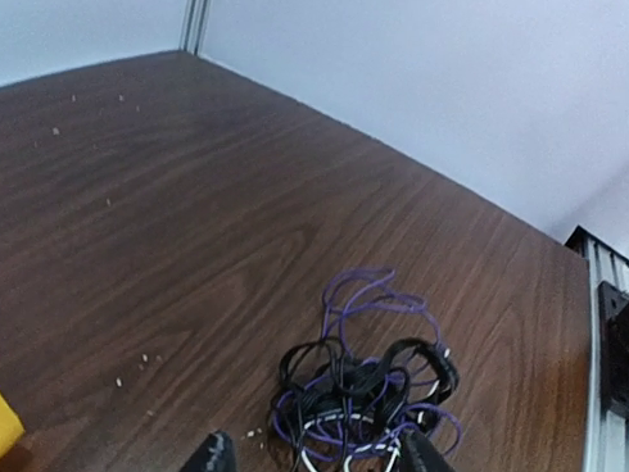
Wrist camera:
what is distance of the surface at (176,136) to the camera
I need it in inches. It's about 16.8 in away.
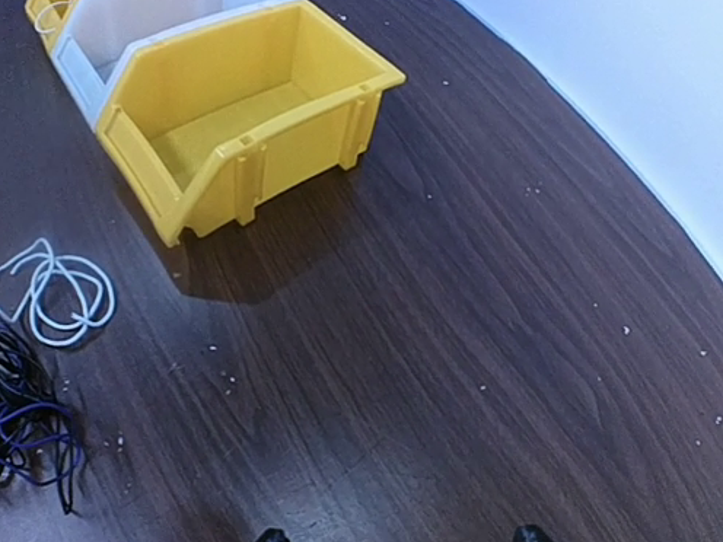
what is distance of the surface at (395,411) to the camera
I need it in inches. It's about 10.8 in away.
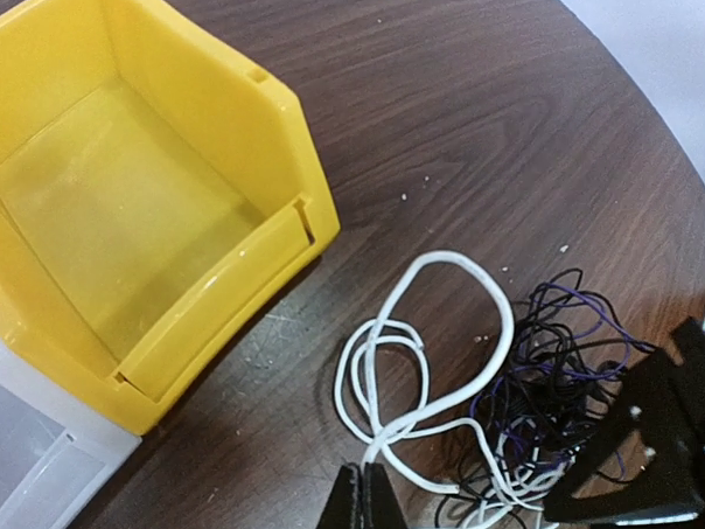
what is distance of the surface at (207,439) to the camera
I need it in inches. It's about 6.0 in away.
